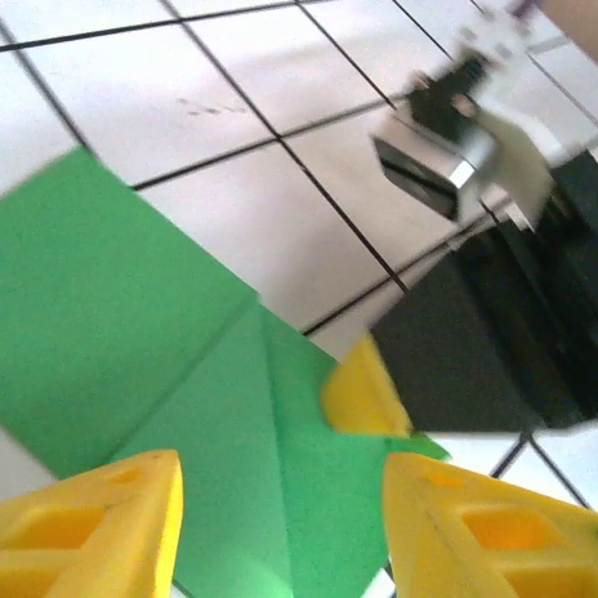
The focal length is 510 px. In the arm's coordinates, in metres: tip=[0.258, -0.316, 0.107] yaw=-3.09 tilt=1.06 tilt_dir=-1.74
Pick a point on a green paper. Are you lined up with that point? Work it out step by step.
Green paper: at (67, 307)
Where the gripper would land if it went straight down: (174, 536)
Gap right in the image: about -0.050 m
Gap up in the image: about 0.079 m
Image right, in the arm's axes = (cos(yaw), sin(yaw)) = (cos(-3.09), sin(-3.09)) = (-0.999, -0.052)
Image up, in the arm's axes = (-sin(yaw), cos(yaw)) = (0.052, -0.999)
Move = gap right * image right + gap up * image up = -0.050 * (-0.999, -0.052) + 0.079 * (0.052, -0.999) = (0.054, -0.076) m
New position = tip + move = (0.258, -0.316) + (0.054, -0.076) = (0.312, -0.392) m
Length of the move = sqrt(0.054^2 + (-0.076)^2) = 0.093 m
Lined up (within 0.02 m)? 0.093 >= 0.02, so no
